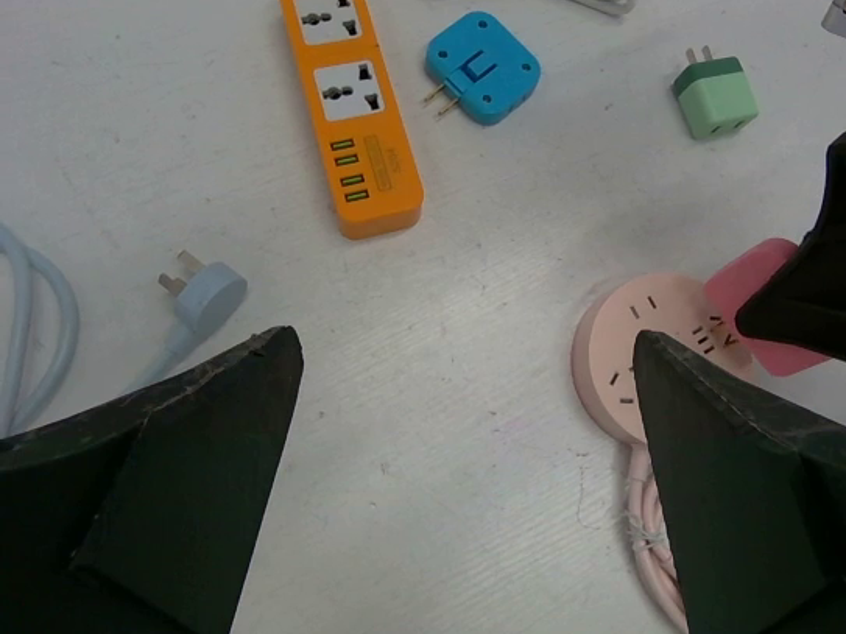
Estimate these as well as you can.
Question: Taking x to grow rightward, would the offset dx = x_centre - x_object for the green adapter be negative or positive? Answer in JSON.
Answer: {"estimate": "negative"}

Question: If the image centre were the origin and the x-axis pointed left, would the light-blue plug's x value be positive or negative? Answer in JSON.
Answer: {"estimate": "positive"}

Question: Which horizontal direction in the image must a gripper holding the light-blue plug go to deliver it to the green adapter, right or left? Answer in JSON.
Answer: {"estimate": "right"}

